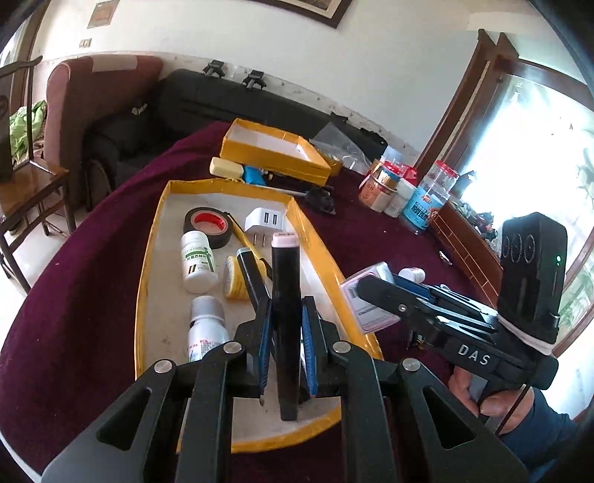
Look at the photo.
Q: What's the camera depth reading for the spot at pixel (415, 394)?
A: About 0.05 metres
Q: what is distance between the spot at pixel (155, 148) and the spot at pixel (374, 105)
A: About 1.62 metres
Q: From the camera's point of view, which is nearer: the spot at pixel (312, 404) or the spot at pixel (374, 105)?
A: The spot at pixel (312, 404)
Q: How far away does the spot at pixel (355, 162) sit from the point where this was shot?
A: About 1.28 metres
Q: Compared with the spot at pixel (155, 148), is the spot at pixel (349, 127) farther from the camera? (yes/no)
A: Yes
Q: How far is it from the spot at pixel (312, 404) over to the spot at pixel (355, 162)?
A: About 1.34 metres
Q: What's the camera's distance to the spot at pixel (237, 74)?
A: About 1.29 metres
